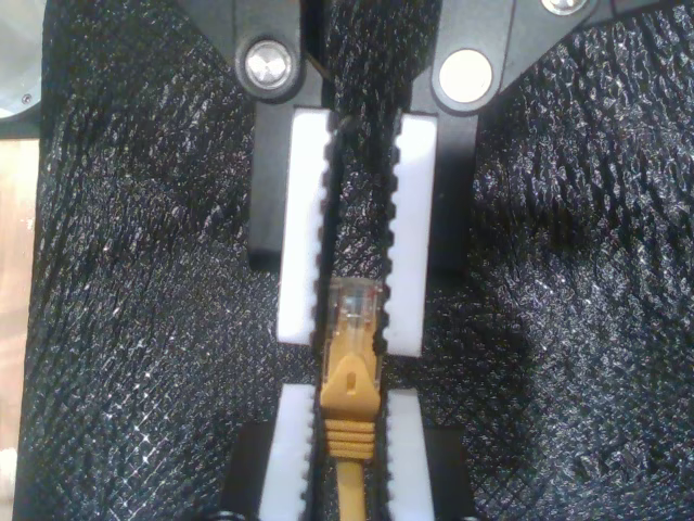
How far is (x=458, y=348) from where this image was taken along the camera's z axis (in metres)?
0.38

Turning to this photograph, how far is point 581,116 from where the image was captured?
0.38 metres

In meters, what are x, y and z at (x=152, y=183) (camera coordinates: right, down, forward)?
(-0.129, -0.047, 0.424)

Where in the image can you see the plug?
[355,307]

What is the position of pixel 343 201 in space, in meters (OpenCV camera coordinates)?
(-0.007, -0.035, 0.401)

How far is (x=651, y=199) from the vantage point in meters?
0.37

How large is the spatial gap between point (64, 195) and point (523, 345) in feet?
1.00

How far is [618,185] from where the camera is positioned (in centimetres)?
37.5

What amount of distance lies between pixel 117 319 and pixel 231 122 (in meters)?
0.14

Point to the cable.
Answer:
(350, 396)

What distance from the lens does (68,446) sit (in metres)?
0.42

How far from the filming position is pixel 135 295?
0.42m

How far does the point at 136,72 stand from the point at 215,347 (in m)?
0.19

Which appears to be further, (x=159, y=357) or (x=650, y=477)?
(x=159, y=357)

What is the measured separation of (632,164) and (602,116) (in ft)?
0.11

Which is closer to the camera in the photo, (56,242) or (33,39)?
(56,242)

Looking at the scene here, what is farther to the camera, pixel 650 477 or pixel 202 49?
pixel 202 49

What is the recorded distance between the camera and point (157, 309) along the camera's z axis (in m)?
0.41

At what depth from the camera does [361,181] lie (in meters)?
0.40
